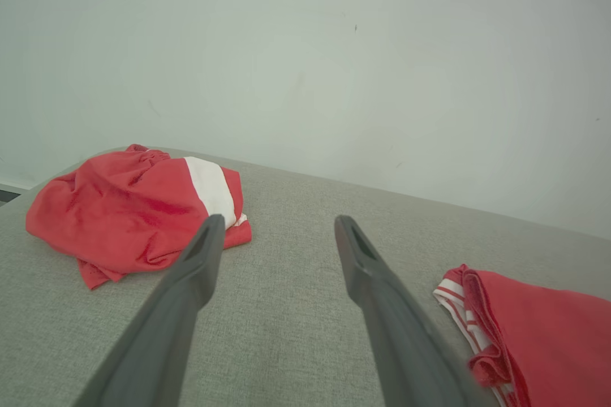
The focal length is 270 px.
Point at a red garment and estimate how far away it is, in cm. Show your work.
Position in the image: (119, 212)
Edge pixels: (43, 239), (239, 178)
Apparent span = √((239 − 43)² + (239 − 178)²) = 205 px
Actual span ≈ 19.0 cm
Distance from the camera = focal length × actual span ÷ apparent span = 270 × 19.0 ÷ 205 = 25.0 cm
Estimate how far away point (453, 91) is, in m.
0.543
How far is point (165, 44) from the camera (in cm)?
54.5
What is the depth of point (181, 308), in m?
0.073
